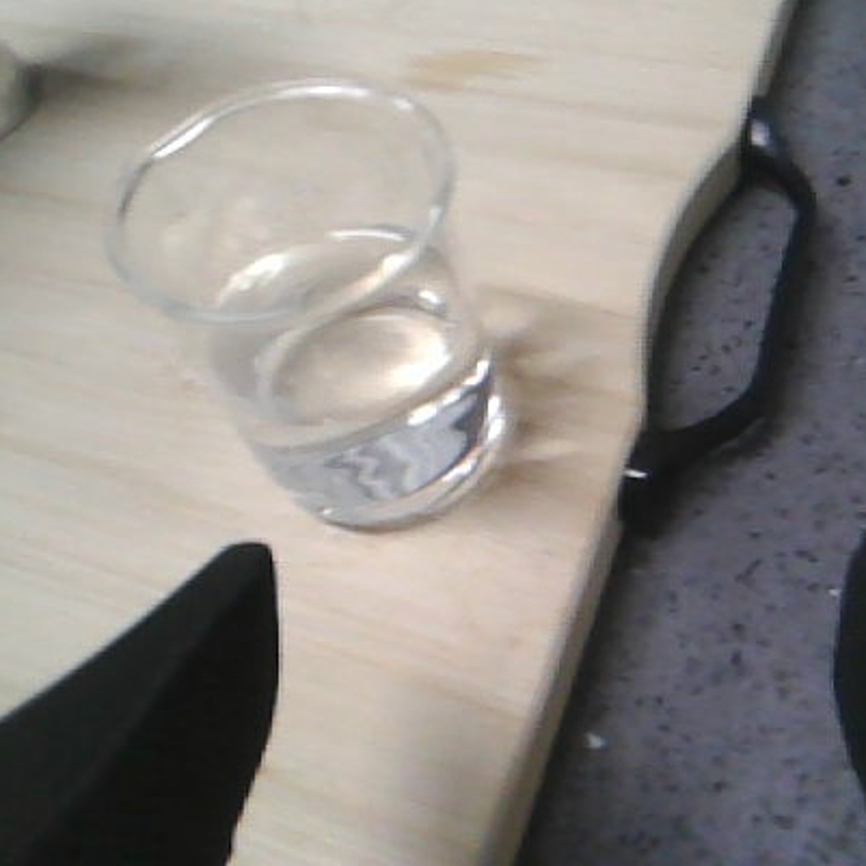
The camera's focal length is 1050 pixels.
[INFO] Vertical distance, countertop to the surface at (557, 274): 1.7 cm
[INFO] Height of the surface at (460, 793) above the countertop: 1.8 cm
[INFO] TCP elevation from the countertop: 6.2 cm
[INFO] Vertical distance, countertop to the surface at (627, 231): 1.8 cm
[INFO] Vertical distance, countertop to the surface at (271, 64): 1.7 cm
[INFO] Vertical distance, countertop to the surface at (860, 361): 0.0 cm
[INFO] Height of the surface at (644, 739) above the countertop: 0.0 cm
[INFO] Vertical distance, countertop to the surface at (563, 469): 1.8 cm
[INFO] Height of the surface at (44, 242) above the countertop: 1.7 cm
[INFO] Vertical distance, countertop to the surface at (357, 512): 2.4 cm
